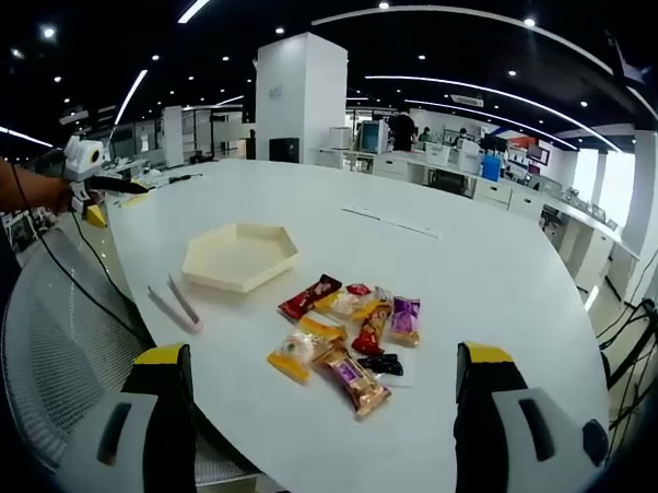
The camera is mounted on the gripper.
Euclidean distance the hexagon tray located at (x=241, y=255) to the white table located at (x=438, y=255) = 402 mm
camera-to-white table located at (x=438, y=255) distance = 454 mm
distance the spot at pixel (x=238, y=395) to the spot at pixel (x=206, y=425) = 52 mm
depth to the hexagon tray located at (x=241, y=255) = 413 mm
viewer distance to the spot at pixel (x=281, y=325) = 277 mm
the spot at pixel (x=160, y=324) camera depth = 245 mm
the spot at pixel (x=468, y=251) ↔ the spot at pixel (x=378, y=362) distance = 386 mm
camera-nearest of the spot at pixel (x=313, y=155) and the spot at pixel (x=468, y=251) = the spot at pixel (x=468, y=251)
